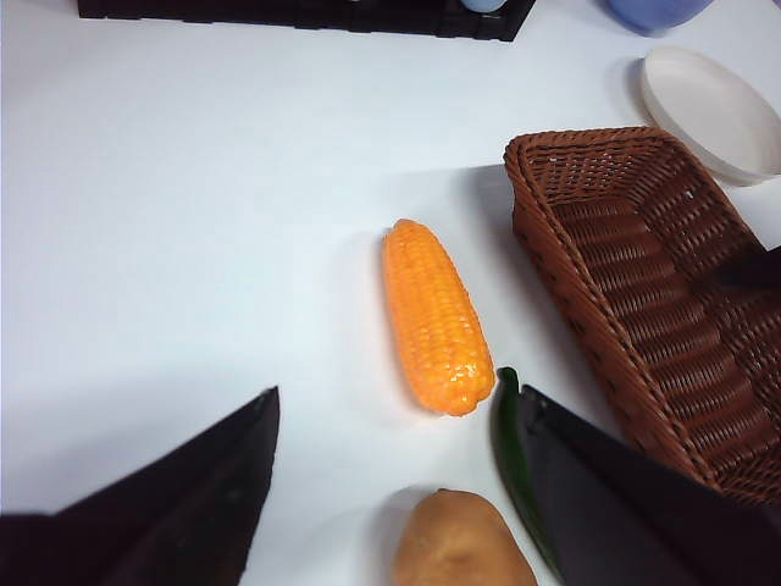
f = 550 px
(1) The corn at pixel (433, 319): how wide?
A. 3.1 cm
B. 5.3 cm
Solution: B
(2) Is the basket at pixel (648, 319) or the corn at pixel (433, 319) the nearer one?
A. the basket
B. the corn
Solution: B
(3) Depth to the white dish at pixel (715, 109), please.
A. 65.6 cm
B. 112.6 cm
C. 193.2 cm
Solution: A
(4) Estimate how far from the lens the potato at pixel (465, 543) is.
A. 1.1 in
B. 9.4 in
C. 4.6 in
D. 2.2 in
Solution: B
